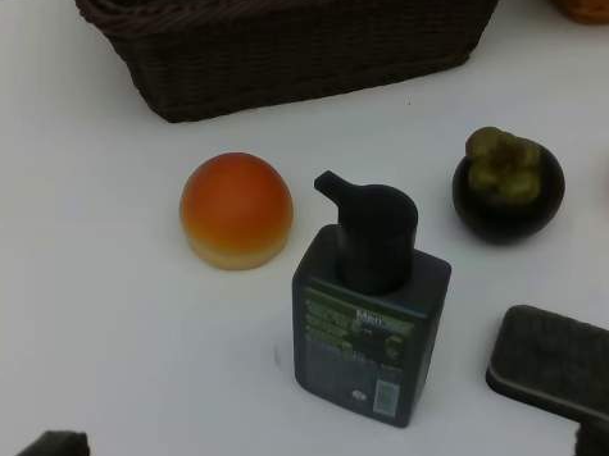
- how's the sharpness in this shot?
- a bit soft overall
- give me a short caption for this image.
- a black pump bottle and a few round items on a white surface near a dark woven basket.
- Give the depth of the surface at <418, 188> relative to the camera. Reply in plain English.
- Depth: 50.2 cm.
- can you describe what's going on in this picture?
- a black pump bottle stands on a white surface, with a round orange bun-like item on one side and a dark round fruit with a greenish-brown top on the other. a dark woven basket sits along the top, and a flat black object with rounded corners is partly cut off at the right. small dark bits that look like gripper tips poke in at the bottom corners.
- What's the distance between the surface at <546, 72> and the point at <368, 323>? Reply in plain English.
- Around 31.1 cm.
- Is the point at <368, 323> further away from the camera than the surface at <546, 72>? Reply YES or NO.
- NO
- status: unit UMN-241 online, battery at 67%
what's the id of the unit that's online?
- the unit that's online is UMN-241.
